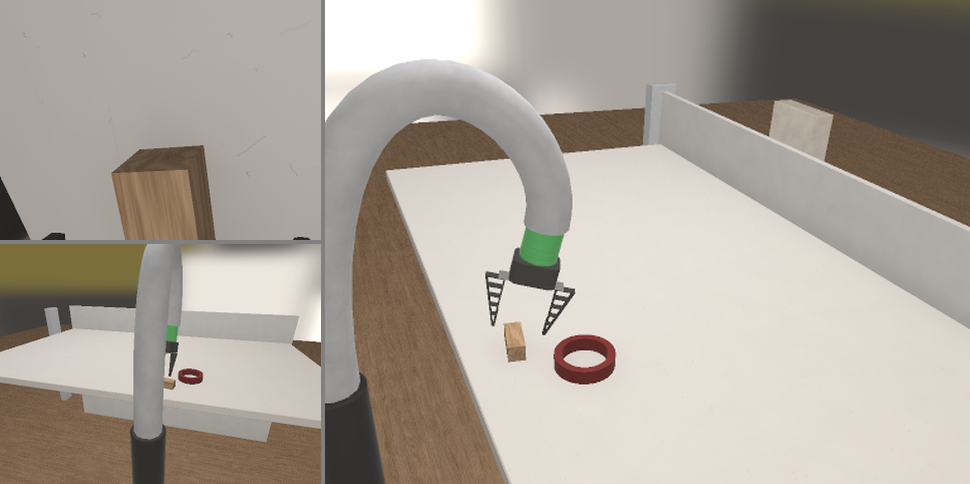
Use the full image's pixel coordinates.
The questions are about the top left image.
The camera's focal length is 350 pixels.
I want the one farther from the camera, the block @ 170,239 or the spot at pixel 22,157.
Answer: The spot at pixel 22,157
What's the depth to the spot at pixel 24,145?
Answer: Roughly 16.9 cm
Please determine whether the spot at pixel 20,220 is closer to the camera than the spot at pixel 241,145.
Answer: No
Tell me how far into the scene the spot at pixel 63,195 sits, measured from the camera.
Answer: Roughly 16.8 cm
